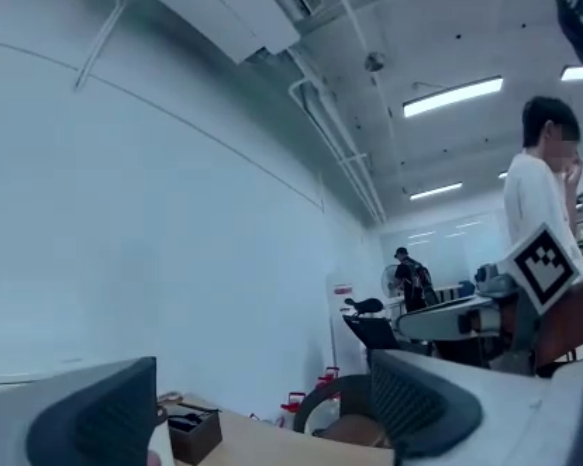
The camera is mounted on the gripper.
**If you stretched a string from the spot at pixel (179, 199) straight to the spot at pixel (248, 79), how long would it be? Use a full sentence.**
In the real scene, the spot at pixel (179, 199) and the spot at pixel (248, 79) are separated by 177 centimeters, point to point.

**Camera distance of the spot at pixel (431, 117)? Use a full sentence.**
The spot at pixel (431, 117) lies at roughly 308 centimeters from the camera.

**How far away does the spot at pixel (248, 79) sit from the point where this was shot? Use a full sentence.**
Seen from the camera, the spot at pixel (248, 79) lies at a depth of 198 centimeters.

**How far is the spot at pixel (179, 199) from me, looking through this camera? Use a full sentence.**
The distance between the lens and the spot at pixel (179, 199) is 97 centimeters.

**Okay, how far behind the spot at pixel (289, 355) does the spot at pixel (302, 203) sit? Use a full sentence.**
The distance from the camera to the spot at pixel (302, 203) exceeds that to the spot at pixel (289, 355) by 83 centimeters.

